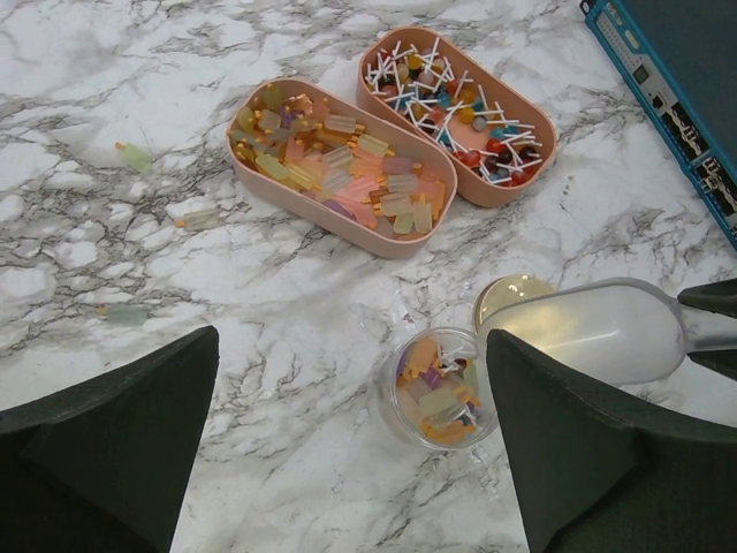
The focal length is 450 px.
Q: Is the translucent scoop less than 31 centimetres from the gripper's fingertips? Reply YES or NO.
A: YES
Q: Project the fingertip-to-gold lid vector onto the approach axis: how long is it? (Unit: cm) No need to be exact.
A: approximately 16 centimetres
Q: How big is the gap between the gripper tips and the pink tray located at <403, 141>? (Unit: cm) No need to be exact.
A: approximately 29 centimetres
